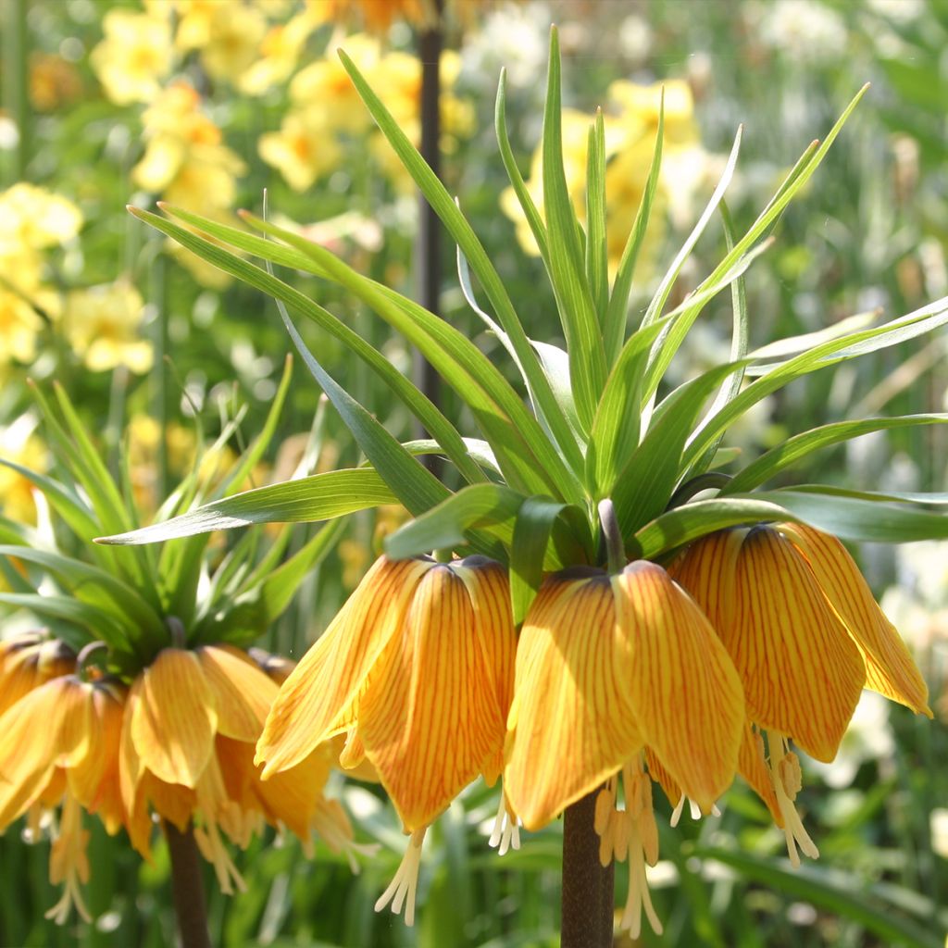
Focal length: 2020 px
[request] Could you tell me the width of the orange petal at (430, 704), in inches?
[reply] approximately 1.1 inches
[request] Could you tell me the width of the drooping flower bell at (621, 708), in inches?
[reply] approximately 1.8 inches
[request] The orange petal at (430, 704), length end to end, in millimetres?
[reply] approximately 54 millimetres
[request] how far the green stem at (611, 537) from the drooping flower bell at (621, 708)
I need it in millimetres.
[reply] approximately 36 millimetres
